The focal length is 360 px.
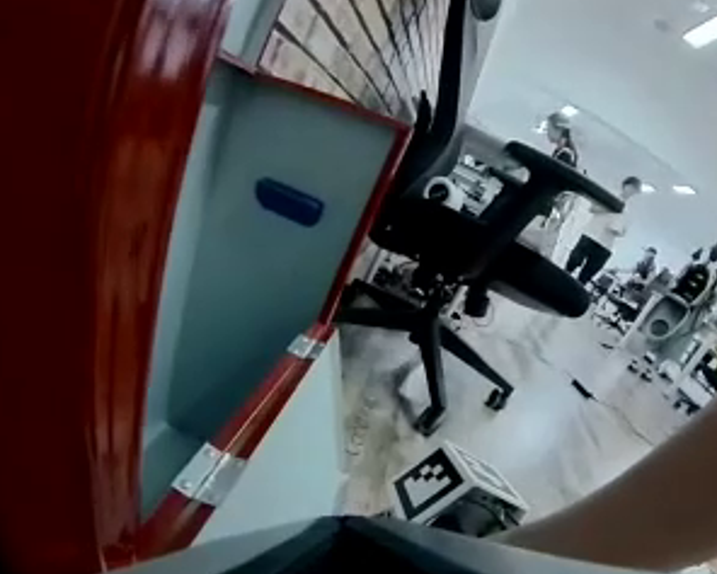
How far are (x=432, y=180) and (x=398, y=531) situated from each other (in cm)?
89.9

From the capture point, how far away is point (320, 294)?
1.294ft

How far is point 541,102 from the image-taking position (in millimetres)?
3847

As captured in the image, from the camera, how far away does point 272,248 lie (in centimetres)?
39.3

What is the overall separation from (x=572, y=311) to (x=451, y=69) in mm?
565

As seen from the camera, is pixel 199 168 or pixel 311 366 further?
pixel 199 168

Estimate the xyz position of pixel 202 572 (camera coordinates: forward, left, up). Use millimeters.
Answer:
(64, 36, -66)

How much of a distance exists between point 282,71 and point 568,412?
4.955 ft

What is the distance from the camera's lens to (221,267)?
412mm

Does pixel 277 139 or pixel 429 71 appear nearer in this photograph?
pixel 277 139

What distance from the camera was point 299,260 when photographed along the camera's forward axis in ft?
1.280

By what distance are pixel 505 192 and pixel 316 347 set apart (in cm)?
106.6

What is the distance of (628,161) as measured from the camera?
399.9 centimetres

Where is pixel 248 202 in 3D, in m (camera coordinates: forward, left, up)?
(0.386, 0.118, 0.094)

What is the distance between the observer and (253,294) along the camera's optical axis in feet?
1.353

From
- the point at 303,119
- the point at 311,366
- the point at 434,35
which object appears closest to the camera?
the point at 311,366

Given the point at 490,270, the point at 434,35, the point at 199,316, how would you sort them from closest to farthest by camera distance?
the point at 199,316
the point at 490,270
the point at 434,35

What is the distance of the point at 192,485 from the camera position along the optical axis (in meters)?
0.158

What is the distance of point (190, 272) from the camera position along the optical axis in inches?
16.52

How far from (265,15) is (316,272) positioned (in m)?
0.281

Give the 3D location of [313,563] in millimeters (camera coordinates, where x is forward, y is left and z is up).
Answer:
(80, 11, -73)

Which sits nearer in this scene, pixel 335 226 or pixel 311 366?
pixel 311 366

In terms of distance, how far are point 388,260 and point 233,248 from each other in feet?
4.149
